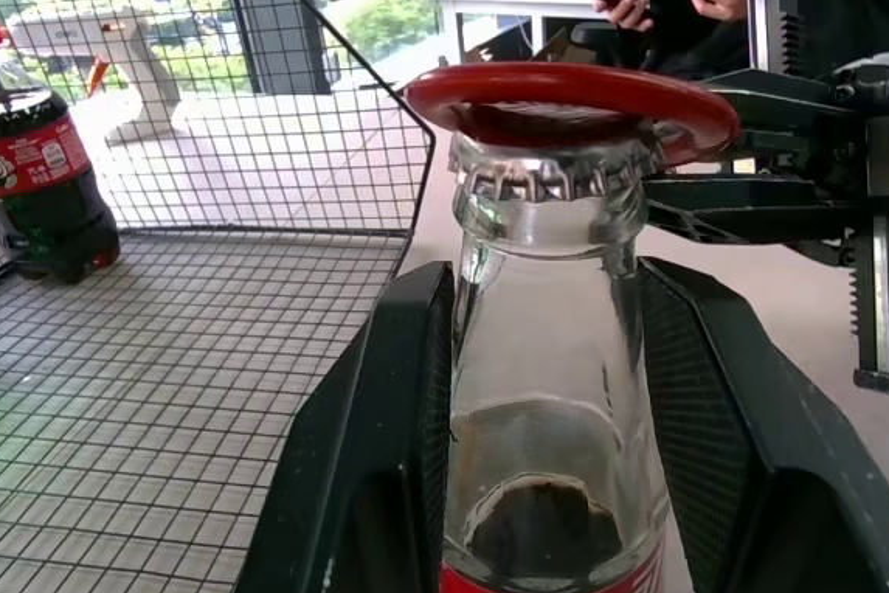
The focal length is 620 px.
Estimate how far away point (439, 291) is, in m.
0.100
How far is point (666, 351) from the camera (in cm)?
9.1
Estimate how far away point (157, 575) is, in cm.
20.5
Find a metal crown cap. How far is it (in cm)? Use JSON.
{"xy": [598, 169], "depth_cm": 8.1}
